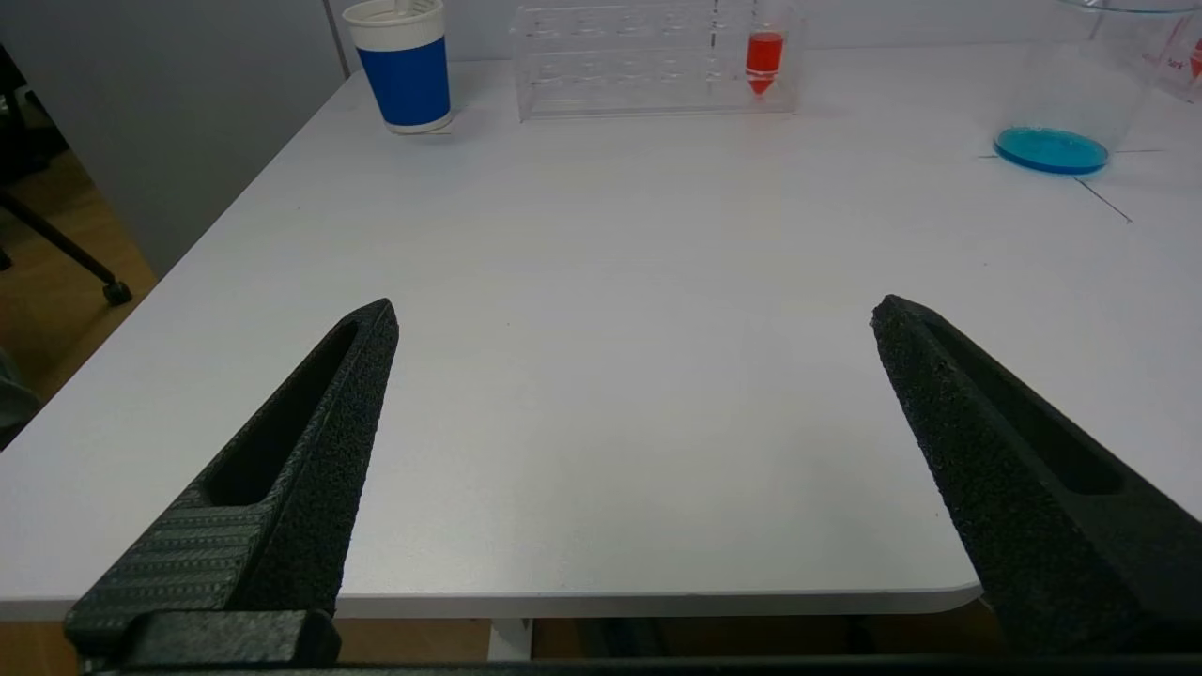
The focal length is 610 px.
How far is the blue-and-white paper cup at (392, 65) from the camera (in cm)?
48.4
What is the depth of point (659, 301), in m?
0.329
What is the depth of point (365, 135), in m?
0.516
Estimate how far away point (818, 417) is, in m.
0.264
